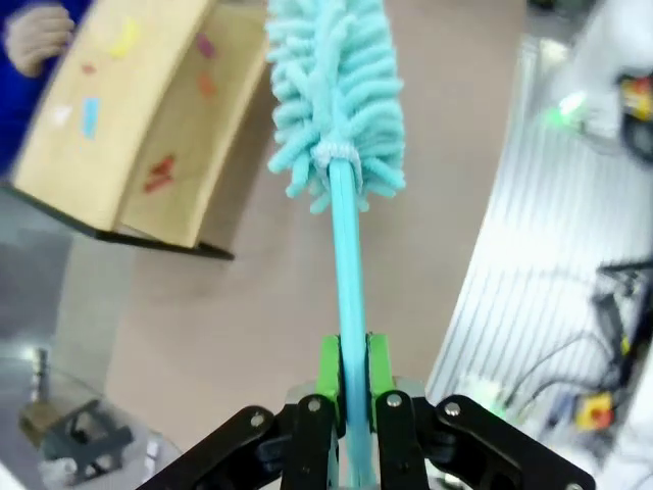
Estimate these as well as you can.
- camera to point (636, 377) distance pls
Tell me briefly.
- Point (636, 377) is at a depth of 0.623 metres.
- Depth-wise, point (183, 350) or point (547, 460): which comes first? Tell me briefly.
- Of point (183, 350) and point (547, 460), the shallower in depth is point (547, 460).
- Let me check the distance from point (321, 28) to point (183, 350). Tell me briefly.
- A straight line from point (321, 28) to point (183, 350) would be 0.647 metres long.
- distance from camera to point (541, 223)? Tell me briefly.
- Along the camera's viewing axis, point (541, 223) is 0.727 metres out.
- Less than 0.4 metres between the lens and point (630, 377)?
- no
- What depth does the camera see point (57, 437) at? Tell me briefly.
- From the viewpoint of this photo, point (57, 437) is 1.272 metres away.
- Quick one: depth of point (321, 28)? Tell me briefly.
- The depth of point (321, 28) is 0.142 metres.
- What is the true 3D distance from point (547, 460) to point (57, 437)? Tell me briefly.
- The vector from point (547, 460) to point (57, 437) has a length of 2.010 metres.
